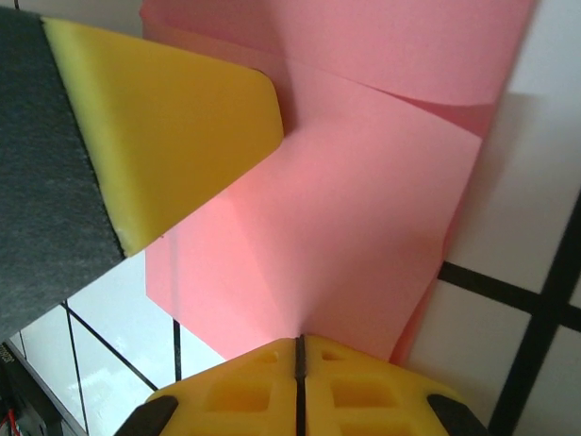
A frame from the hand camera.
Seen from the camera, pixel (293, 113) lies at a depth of 8.1 cm.
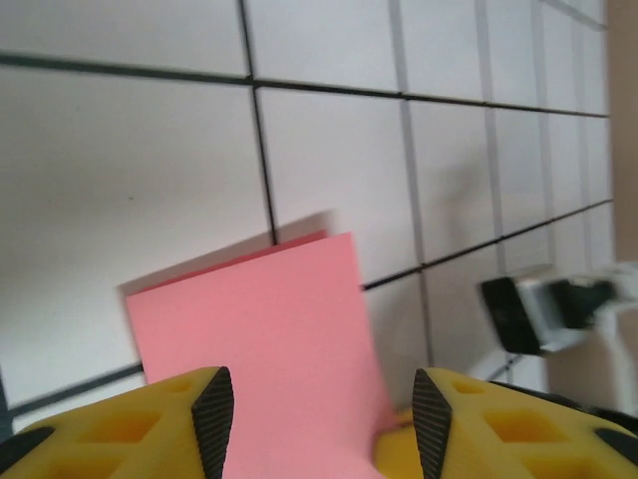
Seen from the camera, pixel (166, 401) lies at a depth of 7.4 cm.
